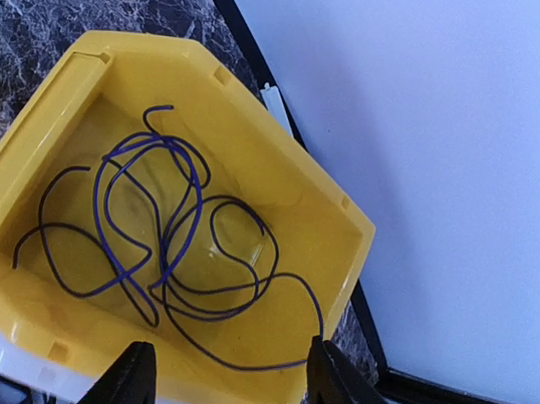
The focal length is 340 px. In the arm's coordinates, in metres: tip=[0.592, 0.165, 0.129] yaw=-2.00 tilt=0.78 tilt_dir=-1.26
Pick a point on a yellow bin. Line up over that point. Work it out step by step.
Yellow bin: at (298, 192)
Where the gripper would land: (121, 287)
Error right in the image ≈ 0.071 m
Error up in the image ≈ 0.051 m
Image right, in the arm's axes = (cos(yaw), sin(yaw)) = (cos(-2.00), sin(-2.00)) = (-0.416, -0.909)
Image up, in the arm's axes = (-sin(yaw), cos(yaw)) = (0.909, -0.416)
Move = error right × image right + error up × image up = 0.071 × (-0.416, -0.909) + 0.051 × (0.909, -0.416) = (0.017, -0.086) m
Target = tip + move = (0.592, 0.165) + (0.017, -0.086) = (0.609, 0.079) m
Distance to move = √(0.017² + (-0.086)²) = 0.088 m
Lined up to begin with (within 0.02 m)? 0.088 ≥ 0.02, so no
